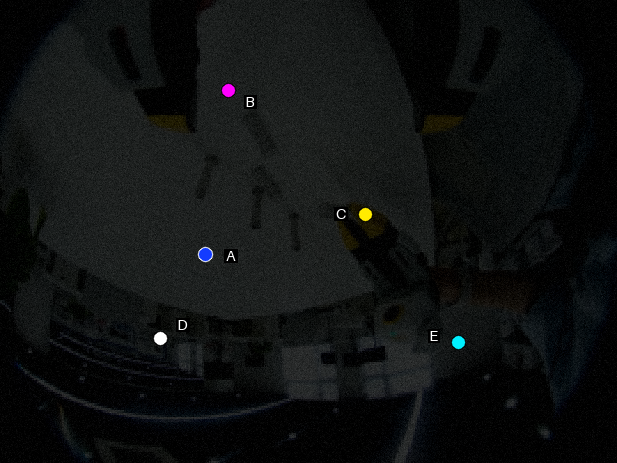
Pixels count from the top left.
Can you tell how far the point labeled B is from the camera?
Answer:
15.1 cm.
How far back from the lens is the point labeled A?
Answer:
40.7 cm.
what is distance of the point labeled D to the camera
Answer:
480.5 cm.
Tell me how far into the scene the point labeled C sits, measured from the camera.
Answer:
21.7 cm.
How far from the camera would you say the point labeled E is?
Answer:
273.8 cm.
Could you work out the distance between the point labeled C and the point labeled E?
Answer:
468.6 cm.
